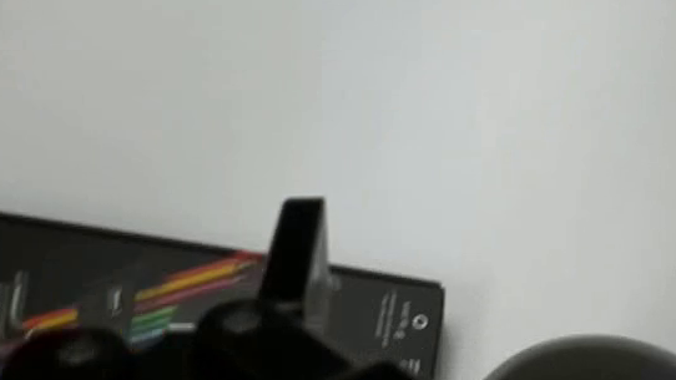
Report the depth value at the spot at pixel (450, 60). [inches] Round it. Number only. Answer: 18
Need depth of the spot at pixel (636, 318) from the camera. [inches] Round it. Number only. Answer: 15
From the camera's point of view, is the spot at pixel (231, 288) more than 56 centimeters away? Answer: No.
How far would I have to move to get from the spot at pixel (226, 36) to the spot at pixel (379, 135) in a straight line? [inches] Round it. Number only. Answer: 4
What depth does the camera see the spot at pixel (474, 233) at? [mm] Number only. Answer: 412
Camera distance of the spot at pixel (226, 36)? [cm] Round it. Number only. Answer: 48
